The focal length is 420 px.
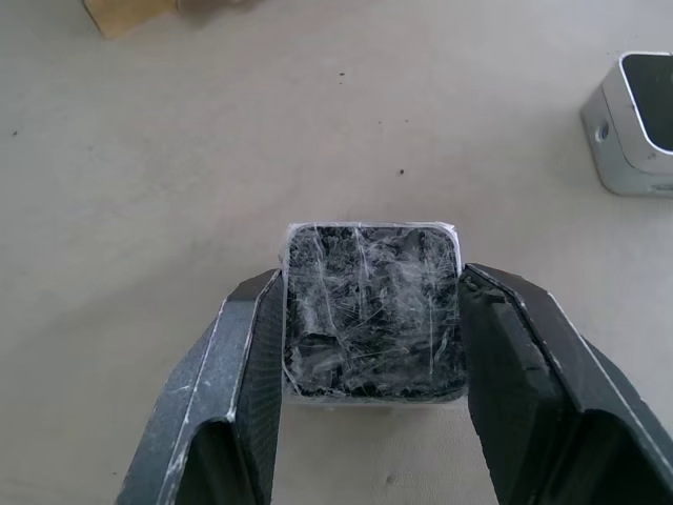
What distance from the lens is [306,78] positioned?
0.152 m

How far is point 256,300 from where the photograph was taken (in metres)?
0.078

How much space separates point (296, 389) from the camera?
8.8 cm

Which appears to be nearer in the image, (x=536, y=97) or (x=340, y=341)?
(x=340, y=341)

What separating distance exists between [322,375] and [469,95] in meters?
0.116

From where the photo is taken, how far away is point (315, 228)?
101mm

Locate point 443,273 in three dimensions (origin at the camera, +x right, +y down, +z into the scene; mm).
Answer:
(26, 5, 96)

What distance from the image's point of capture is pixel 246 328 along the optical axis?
2.70 inches

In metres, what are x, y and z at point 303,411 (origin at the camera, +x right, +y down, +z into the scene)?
(-0.007, 0.040, 0.103)

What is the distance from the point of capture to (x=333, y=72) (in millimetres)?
154

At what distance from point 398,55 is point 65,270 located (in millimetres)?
137

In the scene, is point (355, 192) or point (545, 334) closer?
point (545, 334)

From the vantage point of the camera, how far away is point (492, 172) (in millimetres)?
134

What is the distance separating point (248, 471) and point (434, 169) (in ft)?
0.346

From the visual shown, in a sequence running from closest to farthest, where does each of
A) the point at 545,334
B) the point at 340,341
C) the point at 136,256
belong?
the point at 545,334
the point at 340,341
the point at 136,256

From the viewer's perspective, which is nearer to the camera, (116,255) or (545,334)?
(545,334)

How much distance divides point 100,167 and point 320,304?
9.2cm

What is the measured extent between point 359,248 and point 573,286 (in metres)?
0.067

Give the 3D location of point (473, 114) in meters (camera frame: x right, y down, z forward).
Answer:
(0.051, -0.049, 0.146)

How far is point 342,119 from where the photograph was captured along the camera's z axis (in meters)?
0.144

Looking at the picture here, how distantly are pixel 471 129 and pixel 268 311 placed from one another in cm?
10.2

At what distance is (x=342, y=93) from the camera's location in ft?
0.491

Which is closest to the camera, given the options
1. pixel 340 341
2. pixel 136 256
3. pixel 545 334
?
pixel 545 334
